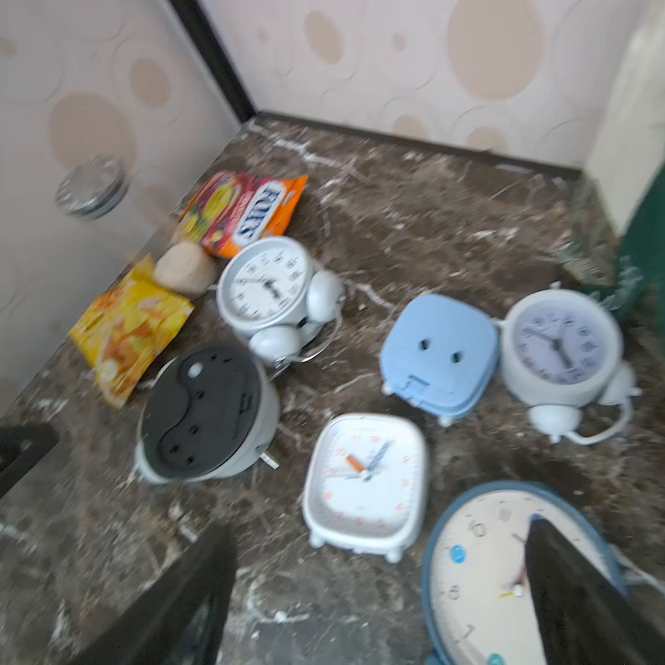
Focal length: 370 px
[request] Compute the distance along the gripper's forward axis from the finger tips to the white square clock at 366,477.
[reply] 0.147 meters
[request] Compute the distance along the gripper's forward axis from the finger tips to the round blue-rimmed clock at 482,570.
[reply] 0.094 meters
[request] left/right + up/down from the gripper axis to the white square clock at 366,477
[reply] left: 0.011 meters, down: 0.135 meters
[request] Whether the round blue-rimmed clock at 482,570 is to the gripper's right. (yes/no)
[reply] yes
